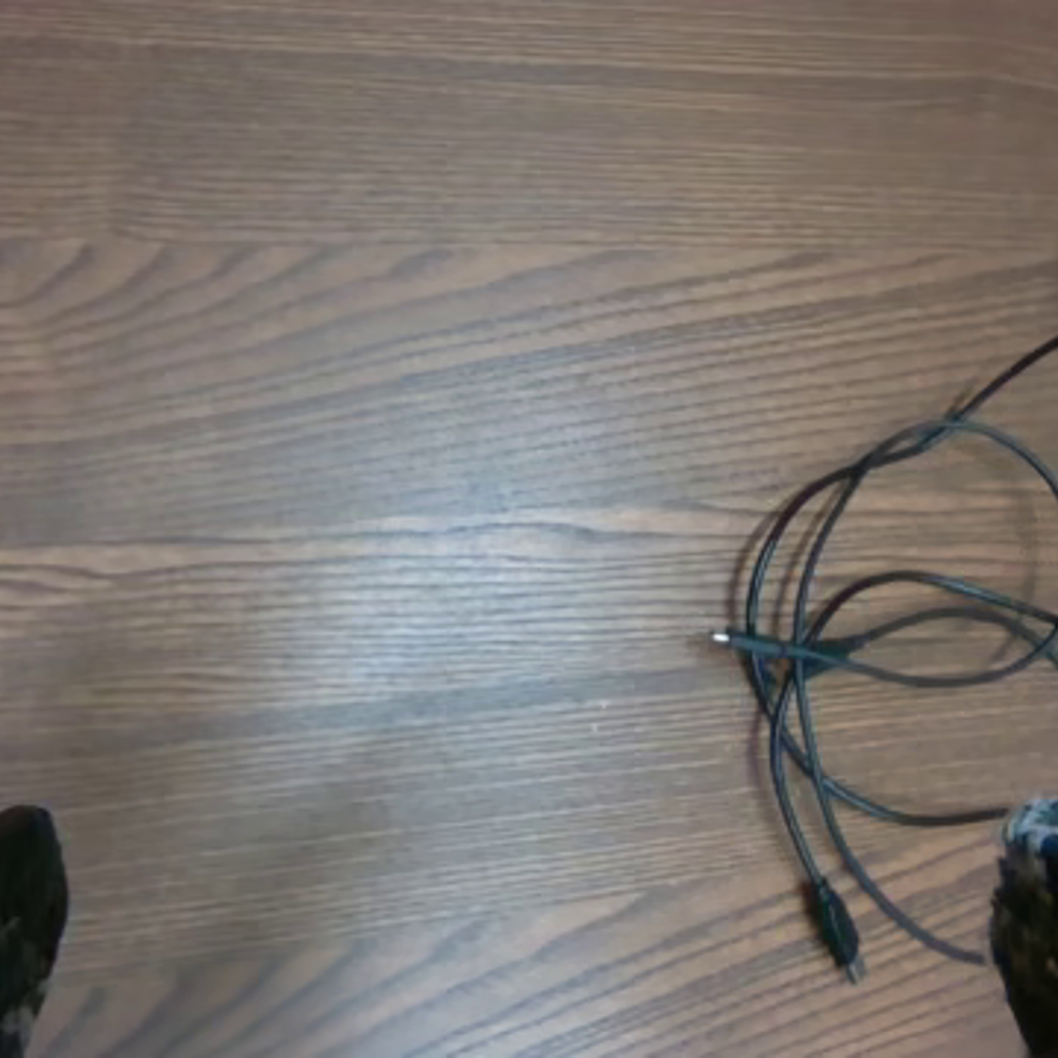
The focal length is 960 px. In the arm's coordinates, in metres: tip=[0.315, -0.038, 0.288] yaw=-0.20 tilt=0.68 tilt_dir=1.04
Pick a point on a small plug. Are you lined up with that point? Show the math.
Small plug: pixel (830, 912)
Spot straight below the gripper: (349, 743)
Error right in the picture ~ 0.206 m
Error up in the picture ~ -0.071 m
Picture right, in the arm's axes = (cos(yaw), sin(yaw)) = (cos(-0.20), sin(-0.20)) = (0.980, -0.199)
Picture up, in the arm's axes = (-sin(yaw), cos(yaw)) = (0.199, 0.980)
Move = error right * picture right + error up * picture up = 0.206 * (0.980, -0.199) + (-0.071) * (0.199, 0.980) = (0.188, -0.111) m
Target = tip + move = (0.315, -0.038) + (0.188, -0.111) = (0.503, -0.149) m
Distance to move = sqrt(0.188**2 + (-0.111)**2) = 0.218 m
Lined up (within 0.02 m)? 0.218 >= 0.02, so no
